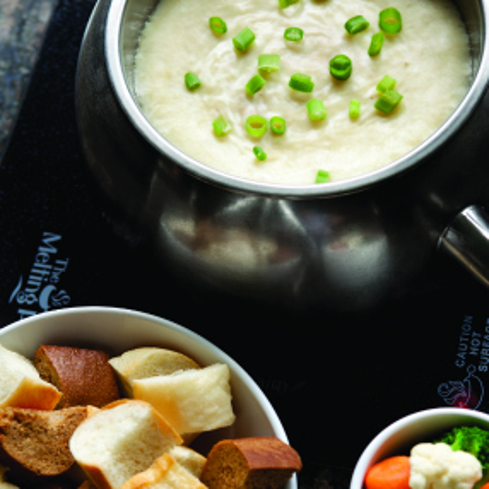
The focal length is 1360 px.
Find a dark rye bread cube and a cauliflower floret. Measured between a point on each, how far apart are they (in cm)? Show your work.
Dark rye bread cube: pixel (250, 472), depth ≈ 54.4 cm
Cauliflower floret: pixel (441, 476), depth ≈ 55.0 cm
Gap across the image ≈ 7.7 cm
Depth gap = 55.0 − 54.4 = 0.6 cm
Straight-line distance = √(gap across the image² + depth gap²) = √(7.7² + 0.6²) = 7.7 cm
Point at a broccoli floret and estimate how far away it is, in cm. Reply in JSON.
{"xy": [488, 453], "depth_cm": 56.7}
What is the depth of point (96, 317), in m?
0.60
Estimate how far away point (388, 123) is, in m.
0.60
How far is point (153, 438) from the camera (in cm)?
56.1
